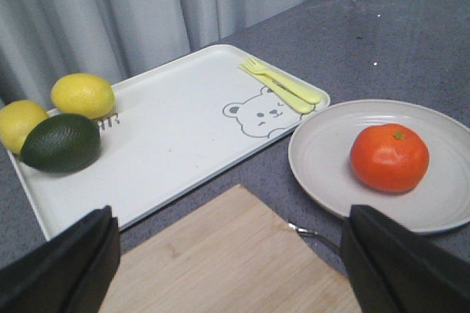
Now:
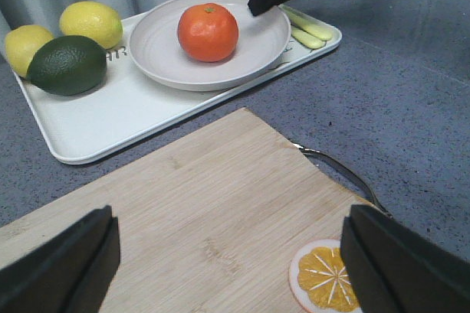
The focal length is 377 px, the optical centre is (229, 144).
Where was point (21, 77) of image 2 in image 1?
[13, 154]
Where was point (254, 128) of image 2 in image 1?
[250, 207]
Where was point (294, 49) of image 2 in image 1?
[284, 113]
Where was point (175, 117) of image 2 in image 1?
[171, 196]
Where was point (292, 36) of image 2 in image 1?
[281, 99]
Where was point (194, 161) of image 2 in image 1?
[192, 248]
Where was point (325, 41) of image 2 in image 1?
[314, 105]
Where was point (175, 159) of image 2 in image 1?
[173, 246]
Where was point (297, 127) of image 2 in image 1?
[293, 202]
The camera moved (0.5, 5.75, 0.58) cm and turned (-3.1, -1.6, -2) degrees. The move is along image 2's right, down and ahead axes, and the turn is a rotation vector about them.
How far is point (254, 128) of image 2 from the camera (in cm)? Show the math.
Same point in image 1: (250, 207)
Lens distortion: small
With the camera's turn undone = (250, 207) rotated by (3.1, 1.6, 2) degrees = (259, 187)
Shift in y = 187 − 128 = 59 px
Pixels from centre = 187 − 144 = 43 px
Depth = (focal length × move down − pixels from centre × move ahead) ÷ shift = (377 × 5.75 − 43 × 0.58) ÷ 59 = (2167.75 − 24.94) ÷ 59 = 2142.81 ÷ 59 = 36.3 cm
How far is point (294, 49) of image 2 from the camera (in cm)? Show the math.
Same point in image 1: (284, 113)
Lens distortion: small
With the camera's turn undone = (284, 113) rotated by (3.1, 1.6, 2) degrees = (297, 94)
Shift in y = 94 − 49 = 45 px
Pixels from centre = 94 − 144 = -50 px
Depth = (focal length × move down − pixels from centre × move ahead) ÷ shift = (377 × 5.75 − (-50) × 0.58) ÷ 45 = (2167.75 − (-29)) ÷ 45 = 2196.75 ÷ 45 = 48.8 cm
